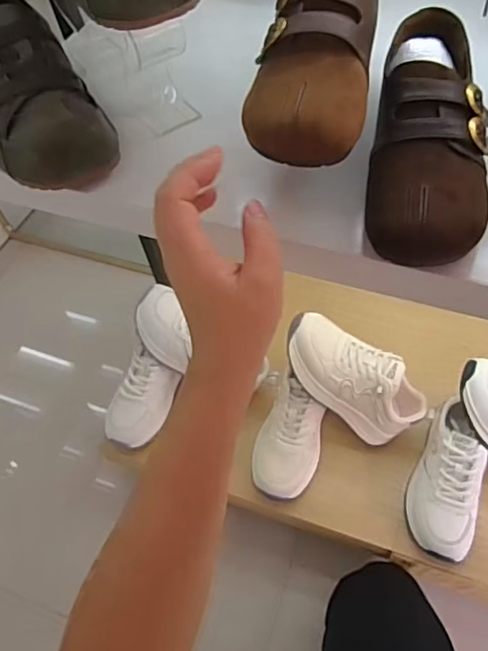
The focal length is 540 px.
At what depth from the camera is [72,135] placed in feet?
1.346

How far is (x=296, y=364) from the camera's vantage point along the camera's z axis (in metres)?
0.782

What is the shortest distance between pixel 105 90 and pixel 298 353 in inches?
16.76

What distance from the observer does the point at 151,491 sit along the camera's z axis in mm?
355

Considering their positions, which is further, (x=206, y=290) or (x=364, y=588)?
(x=364, y=588)

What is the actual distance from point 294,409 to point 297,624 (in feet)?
1.017

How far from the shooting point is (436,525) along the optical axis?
767 millimetres

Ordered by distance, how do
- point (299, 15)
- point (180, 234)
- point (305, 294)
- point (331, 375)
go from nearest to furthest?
point (180, 234) < point (299, 15) < point (331, 375) < point (305, 294)

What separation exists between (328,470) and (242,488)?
13.7cm

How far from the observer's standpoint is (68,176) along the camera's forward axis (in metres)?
0.422

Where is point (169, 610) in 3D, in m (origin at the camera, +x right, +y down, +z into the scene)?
(-0.044, 0.171, 0.369)

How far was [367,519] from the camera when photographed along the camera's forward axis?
827 mm

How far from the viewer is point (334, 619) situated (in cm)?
76.9

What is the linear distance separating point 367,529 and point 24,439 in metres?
1.234

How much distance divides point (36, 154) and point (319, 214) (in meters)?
0.224

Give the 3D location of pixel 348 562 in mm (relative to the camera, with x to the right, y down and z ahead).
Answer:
(162, 354, 882)

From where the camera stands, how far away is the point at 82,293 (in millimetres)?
1950

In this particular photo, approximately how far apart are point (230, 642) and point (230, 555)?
109mm

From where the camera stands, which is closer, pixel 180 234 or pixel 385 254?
pixel 180 234

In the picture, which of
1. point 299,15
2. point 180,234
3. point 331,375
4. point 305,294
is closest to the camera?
point 180,234

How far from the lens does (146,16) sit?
0.355m

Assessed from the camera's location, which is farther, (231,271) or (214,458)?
(214,458)

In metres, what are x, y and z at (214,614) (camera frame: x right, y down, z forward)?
(-0.038, 0.418, 0.884)
